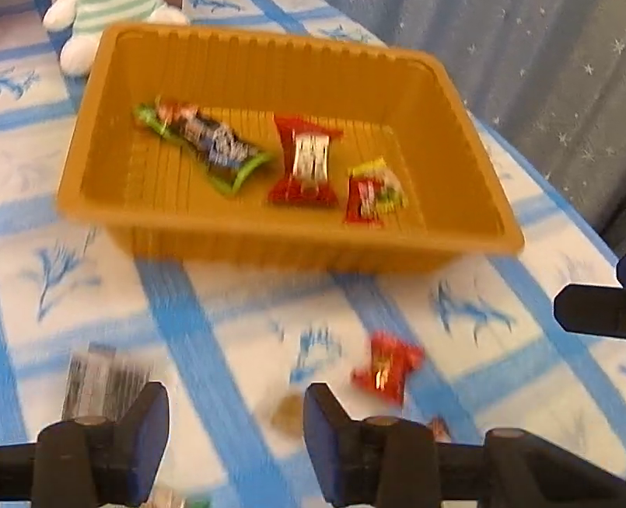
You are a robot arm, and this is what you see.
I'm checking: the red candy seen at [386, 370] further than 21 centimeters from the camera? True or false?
True.
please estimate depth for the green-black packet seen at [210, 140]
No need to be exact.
40 centimeters.
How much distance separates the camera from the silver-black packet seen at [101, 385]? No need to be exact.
27 centimeters.
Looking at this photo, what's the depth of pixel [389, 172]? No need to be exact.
43 centimeters.
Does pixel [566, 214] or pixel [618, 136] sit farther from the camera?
Pixel [618, 136].
